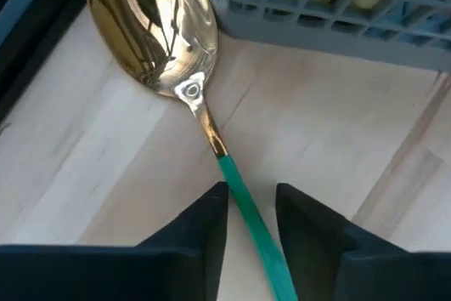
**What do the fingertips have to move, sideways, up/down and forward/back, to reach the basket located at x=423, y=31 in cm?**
5.0 to the right, then 6.1 up, then 0.7 back

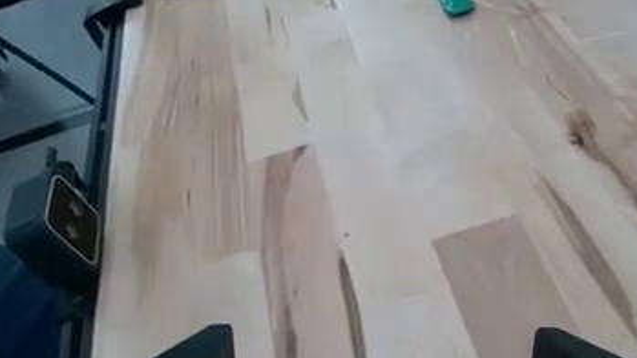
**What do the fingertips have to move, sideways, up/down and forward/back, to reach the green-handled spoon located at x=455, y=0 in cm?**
7.6 to the right, then 7.4 up, then 36.2 forward

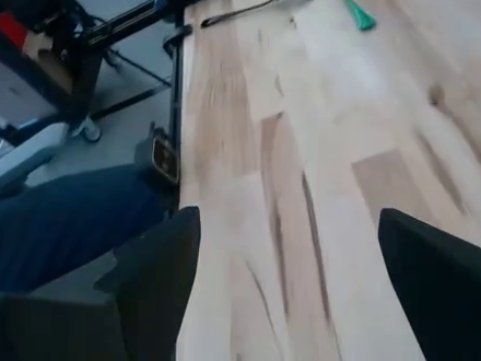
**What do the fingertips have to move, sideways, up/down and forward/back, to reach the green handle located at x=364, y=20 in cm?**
12.0 to the right, then 6.6 up, then 38.3 forward

